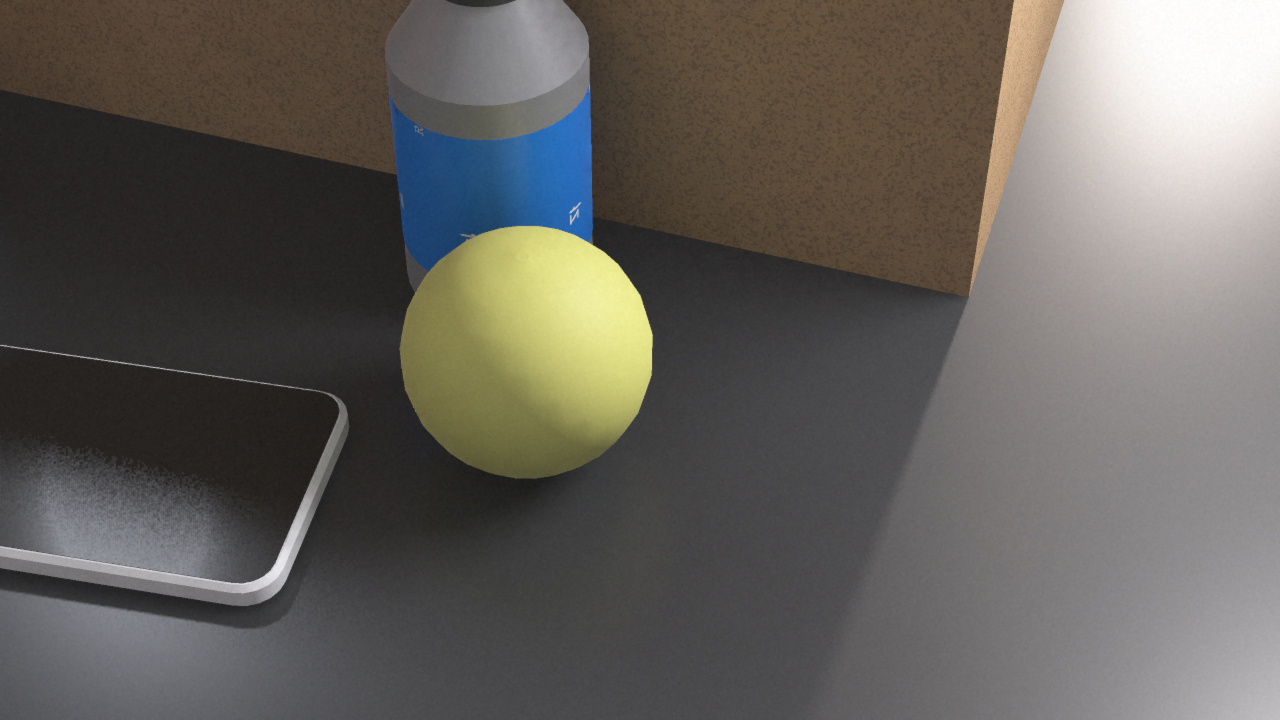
Question: In this image, is the ball narrower than 30 mm?
Answer: no

Question: how far away is the ball from the camera in this shot
Answer: about 504 mm

